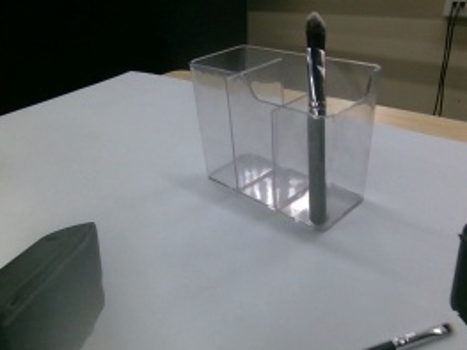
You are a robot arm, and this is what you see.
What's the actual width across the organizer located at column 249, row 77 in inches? It's about 5.2 inches across.
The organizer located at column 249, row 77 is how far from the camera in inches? Its depth is about 11.0 inches.
